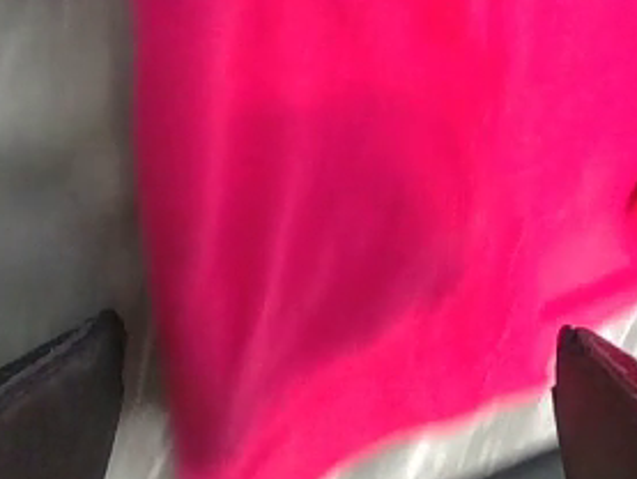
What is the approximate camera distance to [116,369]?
5.92 inches

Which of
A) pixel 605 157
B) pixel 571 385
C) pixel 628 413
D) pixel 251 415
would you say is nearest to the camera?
pixel 628 413

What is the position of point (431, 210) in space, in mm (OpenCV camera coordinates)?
(22, -6, 174)

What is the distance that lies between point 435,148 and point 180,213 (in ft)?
0.174

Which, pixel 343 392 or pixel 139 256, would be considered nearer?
pixel 139 256

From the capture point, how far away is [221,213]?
14.6cm

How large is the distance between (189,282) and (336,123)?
37 mm

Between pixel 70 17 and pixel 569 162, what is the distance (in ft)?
0.375

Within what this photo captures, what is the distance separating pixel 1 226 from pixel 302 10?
2.22 inches

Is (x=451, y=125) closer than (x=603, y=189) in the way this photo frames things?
Yes

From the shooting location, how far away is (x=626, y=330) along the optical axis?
24.8 centimetres

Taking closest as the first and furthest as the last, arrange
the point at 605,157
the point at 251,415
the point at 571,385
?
1. the point at 571,385
2. the point at 251,415
3. the point at 605,157

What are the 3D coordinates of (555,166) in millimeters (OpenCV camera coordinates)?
(52, -16, 194)

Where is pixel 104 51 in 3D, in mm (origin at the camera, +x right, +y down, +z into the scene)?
(-31, -27, 133)

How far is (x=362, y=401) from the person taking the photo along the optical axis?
0.185 metres

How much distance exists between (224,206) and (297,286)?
2.4 centimetres

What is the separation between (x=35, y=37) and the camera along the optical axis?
0.126m

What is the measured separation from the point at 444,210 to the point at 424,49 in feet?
0.109

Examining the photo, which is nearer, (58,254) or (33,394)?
(33,394)

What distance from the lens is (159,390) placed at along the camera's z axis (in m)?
0.166

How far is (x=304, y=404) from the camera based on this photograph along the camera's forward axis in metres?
0.174

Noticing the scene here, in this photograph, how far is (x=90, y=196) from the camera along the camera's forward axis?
14.1 centimetres

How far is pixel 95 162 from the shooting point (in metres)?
0.139
